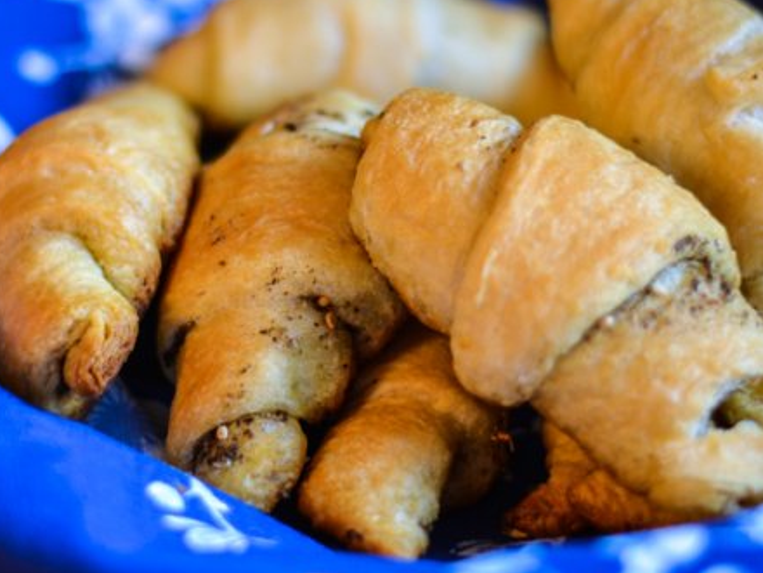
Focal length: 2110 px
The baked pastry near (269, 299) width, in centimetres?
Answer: It measures about 4.7cm.
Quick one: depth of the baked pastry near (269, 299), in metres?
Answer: Looks like 0.421m.
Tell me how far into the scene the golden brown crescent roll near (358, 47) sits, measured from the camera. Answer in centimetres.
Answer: Depth: 50.3cm.
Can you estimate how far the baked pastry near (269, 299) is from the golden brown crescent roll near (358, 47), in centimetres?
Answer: Looks like 10.1cm.
